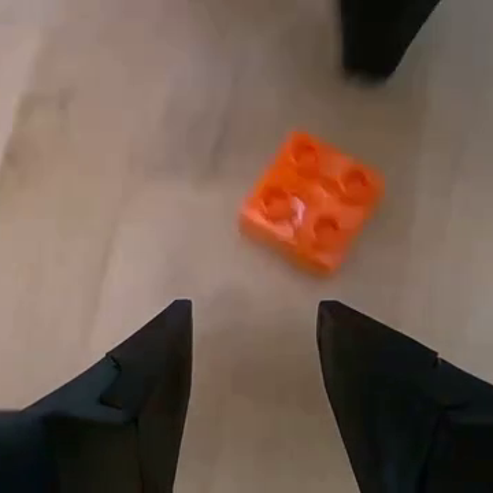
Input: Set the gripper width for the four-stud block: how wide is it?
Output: approx. 3.3 cm
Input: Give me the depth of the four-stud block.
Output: approx. 13.2 cm
